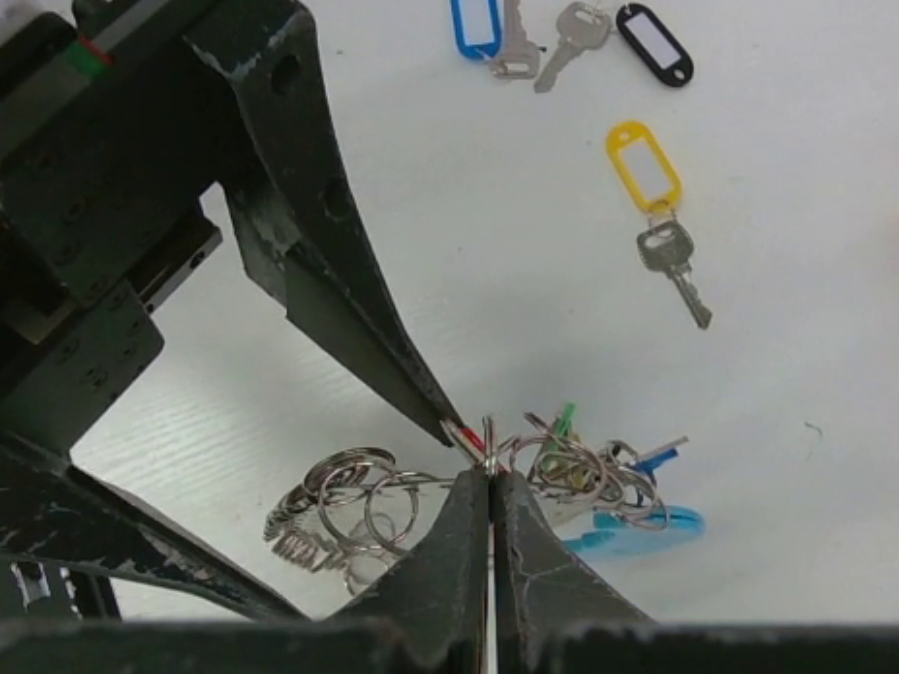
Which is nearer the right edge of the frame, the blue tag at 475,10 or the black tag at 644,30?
the black tag
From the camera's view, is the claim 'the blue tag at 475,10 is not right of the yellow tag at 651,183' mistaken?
no
